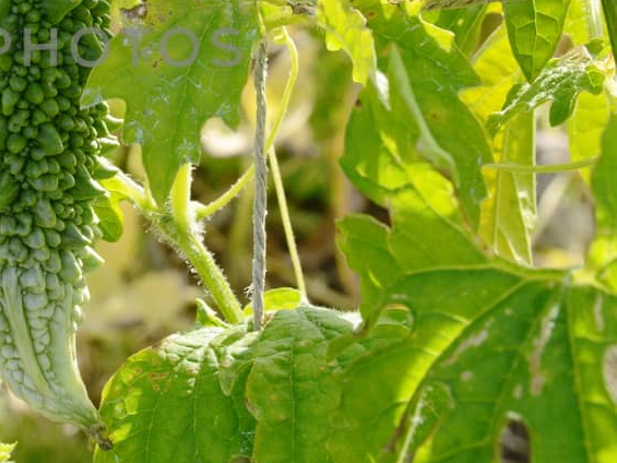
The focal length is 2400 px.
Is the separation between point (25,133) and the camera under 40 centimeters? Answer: no
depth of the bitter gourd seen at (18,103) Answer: 57.3 centimeters
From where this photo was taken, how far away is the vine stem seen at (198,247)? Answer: 61.6 centimeters
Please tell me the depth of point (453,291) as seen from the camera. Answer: 49.8 centimeters
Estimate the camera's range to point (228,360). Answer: 57.3 centimeters
